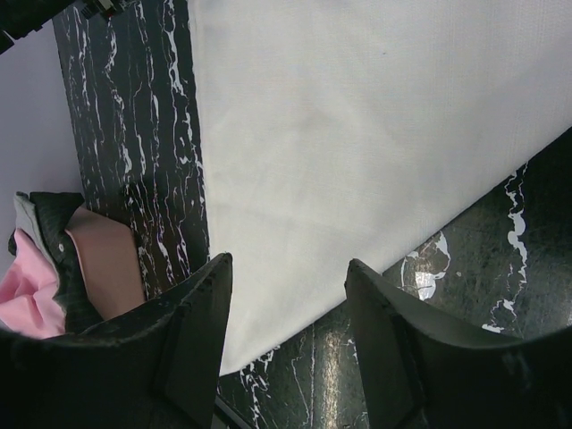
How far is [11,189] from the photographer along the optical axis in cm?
64.2

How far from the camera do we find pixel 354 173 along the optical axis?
0.763ft

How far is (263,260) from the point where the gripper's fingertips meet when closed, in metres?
0.178

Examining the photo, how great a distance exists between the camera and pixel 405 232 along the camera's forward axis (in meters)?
0.216

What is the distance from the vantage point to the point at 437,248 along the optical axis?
0.206m

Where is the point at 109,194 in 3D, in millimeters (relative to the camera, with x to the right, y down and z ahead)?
(-302, -40, 583)

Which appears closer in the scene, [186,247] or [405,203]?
[405,203]

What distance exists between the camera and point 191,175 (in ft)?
1.255

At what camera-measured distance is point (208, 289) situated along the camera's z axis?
11.0 cm

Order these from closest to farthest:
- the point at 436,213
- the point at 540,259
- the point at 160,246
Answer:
the point at 540,259 < the point at 436,213 < the point at 160,246

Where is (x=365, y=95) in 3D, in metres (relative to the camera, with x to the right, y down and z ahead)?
(0.046, -0.075, 0.214)

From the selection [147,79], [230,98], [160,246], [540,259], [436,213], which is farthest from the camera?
[160,246]

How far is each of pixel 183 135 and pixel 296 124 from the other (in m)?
0.169

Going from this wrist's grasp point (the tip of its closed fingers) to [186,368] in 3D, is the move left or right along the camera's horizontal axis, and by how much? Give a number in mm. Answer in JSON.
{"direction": "left", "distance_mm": 24}

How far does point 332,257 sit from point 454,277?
3.44 inches

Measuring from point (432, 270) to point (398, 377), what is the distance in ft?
0.483

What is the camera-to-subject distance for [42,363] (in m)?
0.042

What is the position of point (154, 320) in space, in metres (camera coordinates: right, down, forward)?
(-0.031, 0.024, 0.080)

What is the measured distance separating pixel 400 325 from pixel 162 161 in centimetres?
40.1

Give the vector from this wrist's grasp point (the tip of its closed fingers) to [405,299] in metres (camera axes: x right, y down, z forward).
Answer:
(0.033, 0.003, -0.054)

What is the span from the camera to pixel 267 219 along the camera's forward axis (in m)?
0.305

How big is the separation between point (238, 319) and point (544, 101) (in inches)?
12.85

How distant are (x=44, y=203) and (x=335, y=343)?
49.0 cm

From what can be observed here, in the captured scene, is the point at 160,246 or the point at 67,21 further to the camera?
the point at 67,21

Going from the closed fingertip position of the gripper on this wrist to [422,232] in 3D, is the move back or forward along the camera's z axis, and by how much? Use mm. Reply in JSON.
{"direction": "forward", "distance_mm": 59}

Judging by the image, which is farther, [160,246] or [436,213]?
[160,246]

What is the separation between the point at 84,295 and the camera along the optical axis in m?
0.481
